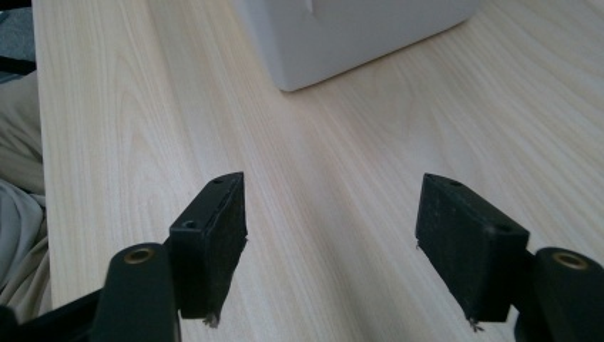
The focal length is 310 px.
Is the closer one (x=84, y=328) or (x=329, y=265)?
(x=84, y=328)

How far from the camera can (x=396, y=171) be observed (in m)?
0.191

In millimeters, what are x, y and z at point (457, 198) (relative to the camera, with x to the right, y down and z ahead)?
(41, 7, 81)

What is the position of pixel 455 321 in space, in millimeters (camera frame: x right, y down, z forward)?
(79, 77, 157)

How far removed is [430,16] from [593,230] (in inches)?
6.14

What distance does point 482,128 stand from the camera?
7.69 inches

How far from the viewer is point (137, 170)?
0.692 feet

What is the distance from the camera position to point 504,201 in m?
0.177

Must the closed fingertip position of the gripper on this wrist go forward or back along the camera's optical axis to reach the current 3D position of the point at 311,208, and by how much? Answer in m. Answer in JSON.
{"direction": "forward", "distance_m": 0.075}

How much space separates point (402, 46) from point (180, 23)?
0.182 meters

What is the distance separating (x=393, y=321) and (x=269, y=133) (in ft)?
0.442

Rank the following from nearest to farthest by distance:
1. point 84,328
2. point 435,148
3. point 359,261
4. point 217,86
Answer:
point 84,328 < point 359,261 < point 435,148 < point 217,86

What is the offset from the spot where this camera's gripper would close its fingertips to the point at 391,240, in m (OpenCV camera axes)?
(0.042, 0.033, 0.063)

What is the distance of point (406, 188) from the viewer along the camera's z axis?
0.186 m

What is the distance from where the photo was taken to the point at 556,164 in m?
0.182

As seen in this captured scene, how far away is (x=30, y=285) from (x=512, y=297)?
1.172ft

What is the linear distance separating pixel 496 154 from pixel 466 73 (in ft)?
0.204

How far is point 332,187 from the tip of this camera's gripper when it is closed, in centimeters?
8.0

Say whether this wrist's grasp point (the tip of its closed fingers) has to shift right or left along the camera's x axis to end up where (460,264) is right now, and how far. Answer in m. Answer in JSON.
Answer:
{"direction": "right", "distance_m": 0.031}

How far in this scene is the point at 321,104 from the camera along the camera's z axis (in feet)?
0.703

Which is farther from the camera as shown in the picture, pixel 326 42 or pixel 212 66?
pixel 212 66

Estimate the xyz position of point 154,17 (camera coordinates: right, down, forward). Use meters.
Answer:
(-0.127, -0.132, 0.266)

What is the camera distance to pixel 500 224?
0.069 meters

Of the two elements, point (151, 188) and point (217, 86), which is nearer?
point (151, 188)

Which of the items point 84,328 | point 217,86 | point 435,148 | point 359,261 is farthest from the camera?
point 217,86

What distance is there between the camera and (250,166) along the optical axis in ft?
0.666

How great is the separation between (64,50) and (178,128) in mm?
144
